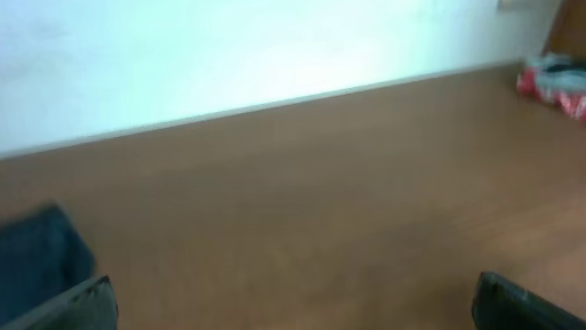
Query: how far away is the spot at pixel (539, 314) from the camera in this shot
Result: 3 inches.
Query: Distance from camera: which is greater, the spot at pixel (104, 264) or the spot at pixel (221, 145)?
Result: The spot at pixel (221, 145).
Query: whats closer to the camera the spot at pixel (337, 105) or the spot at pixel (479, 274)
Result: The spot at pixel (479, 274).
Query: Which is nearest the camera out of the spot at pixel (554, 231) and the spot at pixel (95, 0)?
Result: The spot at pixel (554, 231).
